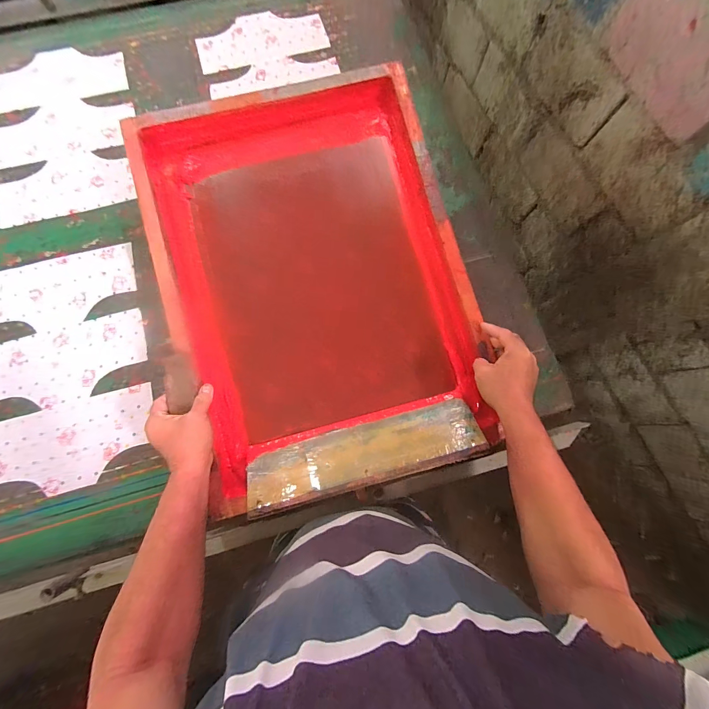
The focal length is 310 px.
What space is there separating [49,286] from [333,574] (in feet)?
2.510

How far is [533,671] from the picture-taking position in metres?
0.227

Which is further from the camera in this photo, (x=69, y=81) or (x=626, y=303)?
(x=626, y=303)

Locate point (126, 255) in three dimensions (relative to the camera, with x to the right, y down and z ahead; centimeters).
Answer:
(-47.3, -20.5, 64.6)

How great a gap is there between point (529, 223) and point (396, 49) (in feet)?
3.263

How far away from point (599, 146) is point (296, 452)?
1.350m

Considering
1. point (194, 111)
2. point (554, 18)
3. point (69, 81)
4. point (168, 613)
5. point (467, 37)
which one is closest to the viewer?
point (168, 613)

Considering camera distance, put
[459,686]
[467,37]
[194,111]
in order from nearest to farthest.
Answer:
[459,686]
[194,111]
[467,37]

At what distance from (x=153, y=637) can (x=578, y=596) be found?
0.471 m

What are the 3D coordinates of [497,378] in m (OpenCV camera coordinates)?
(0.213, 0.035, 0.460)

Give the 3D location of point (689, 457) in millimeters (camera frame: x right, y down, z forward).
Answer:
(1290, 399, 1197)

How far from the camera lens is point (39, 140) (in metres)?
0.711

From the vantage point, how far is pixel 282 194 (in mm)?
612

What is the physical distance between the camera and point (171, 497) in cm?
42.8

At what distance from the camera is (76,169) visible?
0.698m

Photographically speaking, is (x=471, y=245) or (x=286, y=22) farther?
(x=286, y=22)

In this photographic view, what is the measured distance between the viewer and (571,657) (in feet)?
0.793

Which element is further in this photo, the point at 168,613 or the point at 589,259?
the point at 589,259

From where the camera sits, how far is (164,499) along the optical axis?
1.408 ft

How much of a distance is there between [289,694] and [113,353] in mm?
613

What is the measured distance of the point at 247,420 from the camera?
0.552m

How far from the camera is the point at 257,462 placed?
1.719ft

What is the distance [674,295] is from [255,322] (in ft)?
4.019
